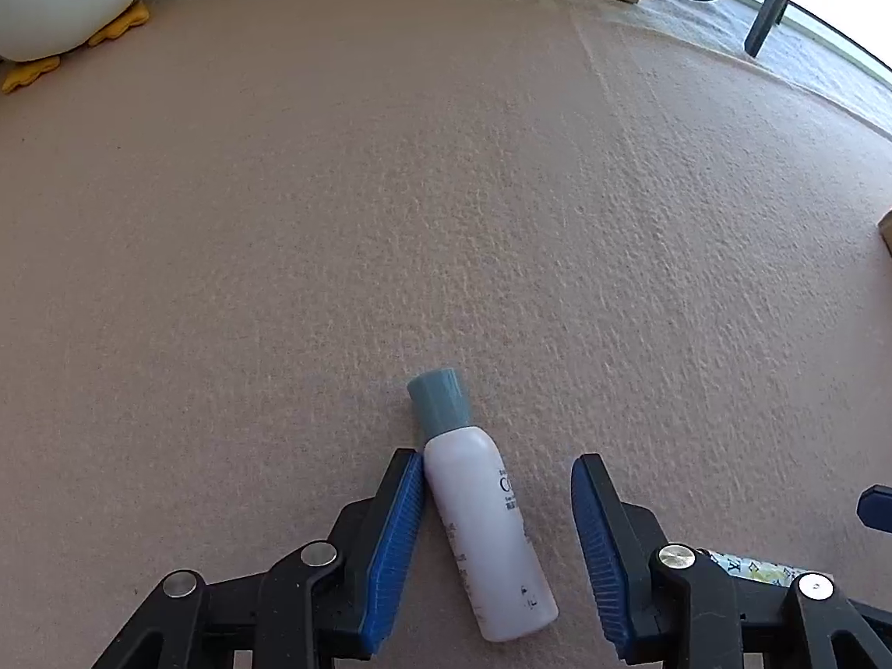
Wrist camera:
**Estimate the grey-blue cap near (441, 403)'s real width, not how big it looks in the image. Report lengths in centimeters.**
1.4

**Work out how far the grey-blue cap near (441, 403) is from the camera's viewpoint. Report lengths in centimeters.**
12.0

